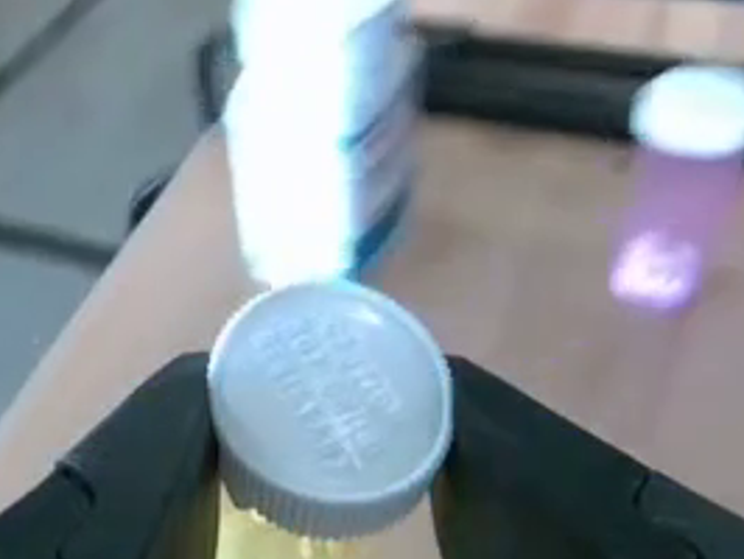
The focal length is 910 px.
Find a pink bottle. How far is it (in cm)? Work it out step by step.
Pixel: (706, 107)
Opposite edges: (619, 298), (723, 68)
Apparent size = sqrt((723 - 619)^2 + (298 - 68)^2) = 252 px
True size: about 6.5 cm
Depth = focal length * true size / apparent size = 910 * 6.5 / 252 = 23.5 cm
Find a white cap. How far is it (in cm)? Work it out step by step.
Pixel: (325, 373)
Opposite edges: (316, 282), (347, 534)
Apparent size = sqrt((347 - 316)^2 + (534 - 282)^2) = 254 px
True size: about 2.8 cm
Depth = focal length * true size / apparent size = 910 * 2.8 / 254 = 10.0 cm
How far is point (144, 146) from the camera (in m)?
1.987
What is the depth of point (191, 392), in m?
0.092
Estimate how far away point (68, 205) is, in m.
1.861
